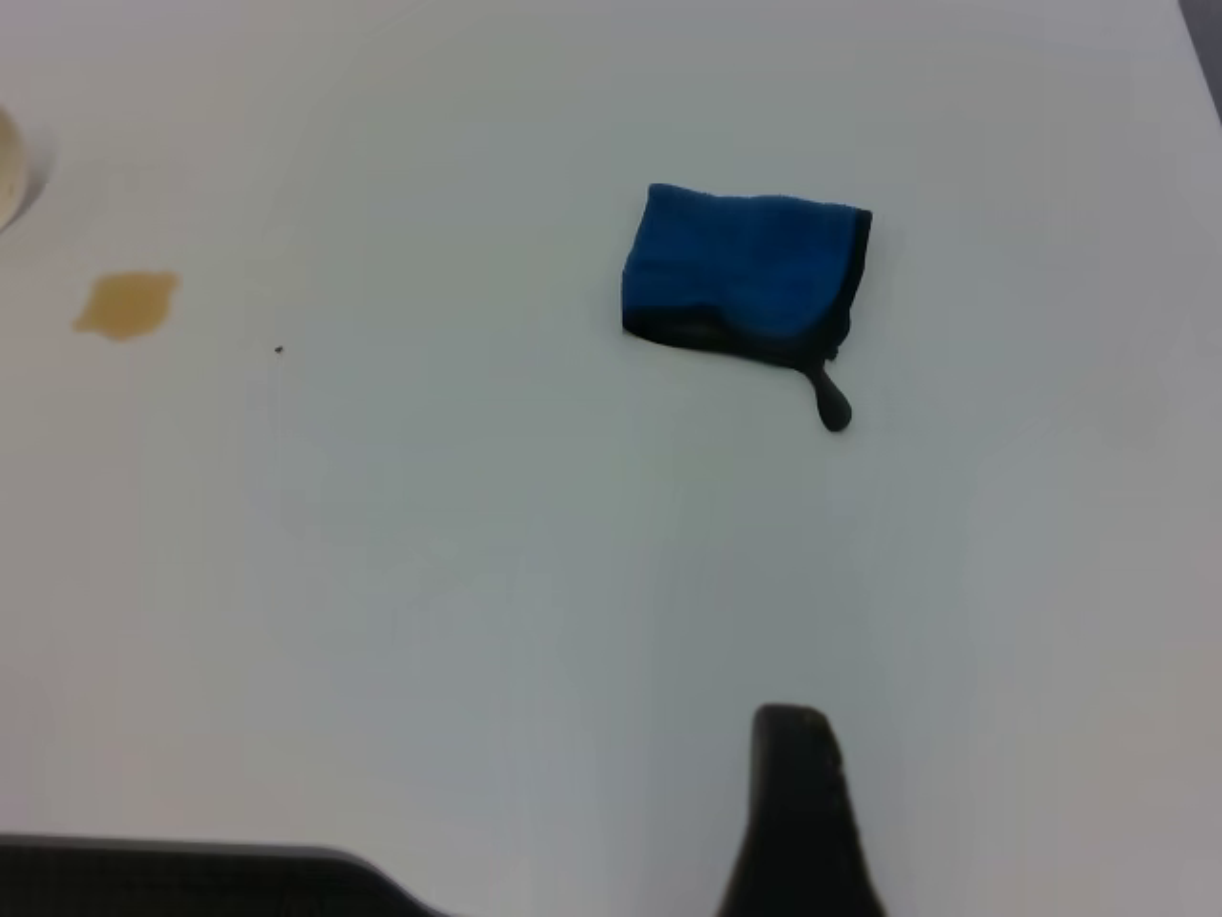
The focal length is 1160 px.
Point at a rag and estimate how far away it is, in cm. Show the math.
Pixel: (747, 268)
Edge pixels: (620, 293), (848, 317)
Span in pixels = √((848 - 620)² + (317 - 293)²) = 229 px
Physical span ≈ 11.5 cm
Distance from the camera = focal length × physical span / span in pixels = 1160 × 11.5 / 229 = 58.3 cm
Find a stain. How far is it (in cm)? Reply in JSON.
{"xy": [126, 302], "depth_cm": 60.5}
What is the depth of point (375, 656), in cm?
50.3
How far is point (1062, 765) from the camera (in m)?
0.480
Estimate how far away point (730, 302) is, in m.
0.588
